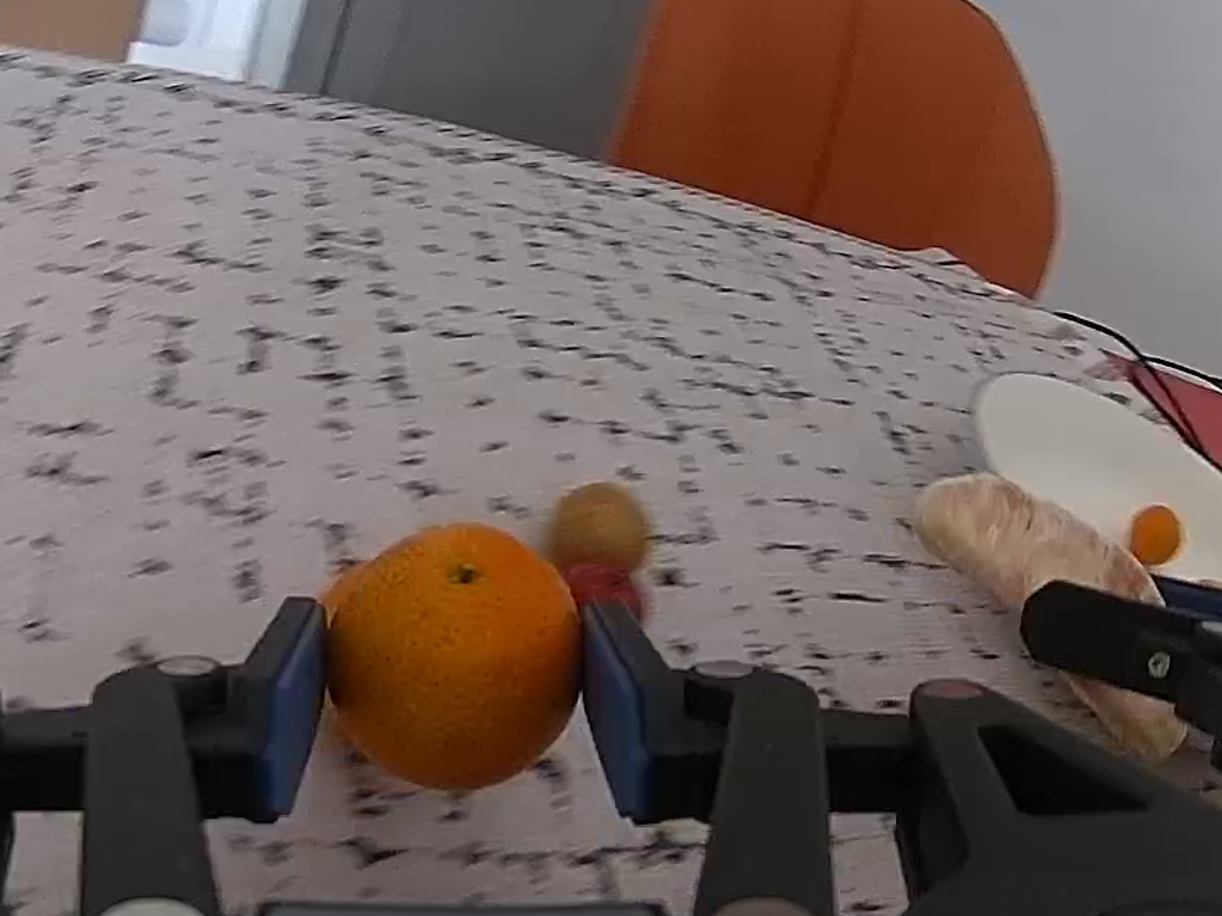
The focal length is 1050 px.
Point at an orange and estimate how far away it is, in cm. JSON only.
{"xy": [457, 631], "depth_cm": 13.7}
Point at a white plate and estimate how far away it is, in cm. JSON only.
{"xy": [1073, 447], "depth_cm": 38.6}
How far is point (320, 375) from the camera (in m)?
0.298
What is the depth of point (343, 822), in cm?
18.6
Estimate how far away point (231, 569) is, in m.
0.227
